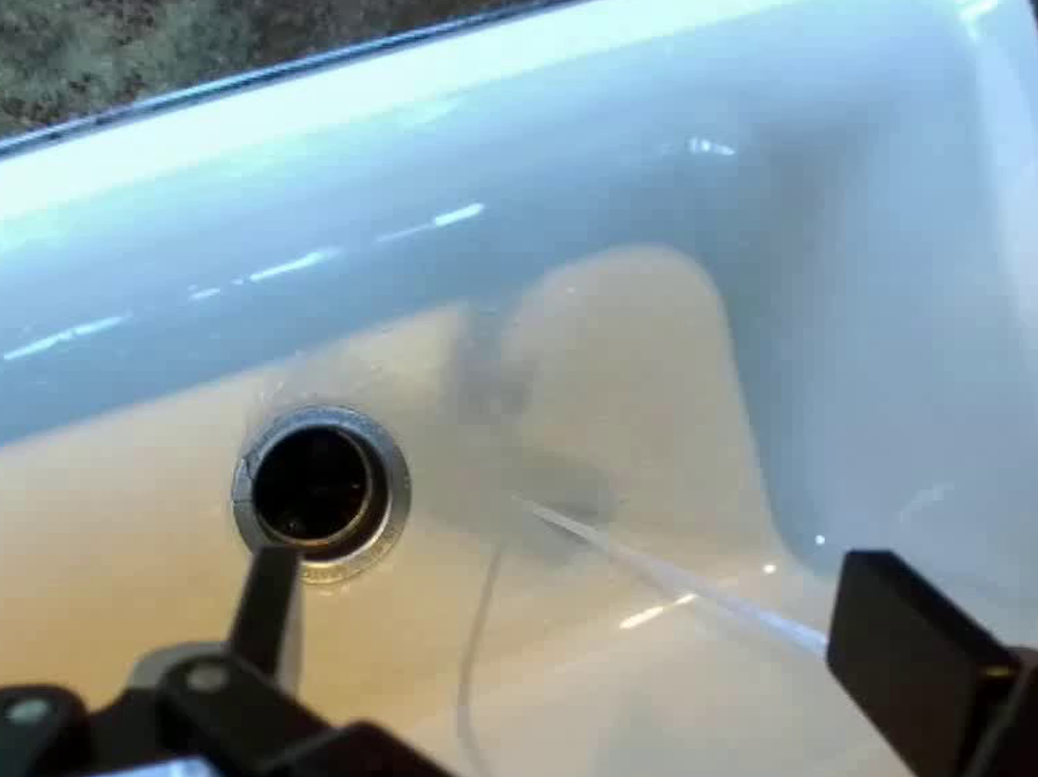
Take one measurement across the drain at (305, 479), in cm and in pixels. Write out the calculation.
Physical size ≈ 10.9 cm
Edges: (252, 446), (396, 536)
Size in pixels = √((396 - 252)² + (536 - 446)²) = 170 px
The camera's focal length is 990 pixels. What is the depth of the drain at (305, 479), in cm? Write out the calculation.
Depth = focal length × physical size / size in pixels = 990 × 10.9 / 170 = 63.5 cm
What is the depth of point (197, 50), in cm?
65.9
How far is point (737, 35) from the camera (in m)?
0.491
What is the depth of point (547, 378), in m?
0.637
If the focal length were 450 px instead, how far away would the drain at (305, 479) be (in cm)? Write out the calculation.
Depth = focal length × physical size / size in pixels = 450 × 10.9 / 170 = 28.9 cm
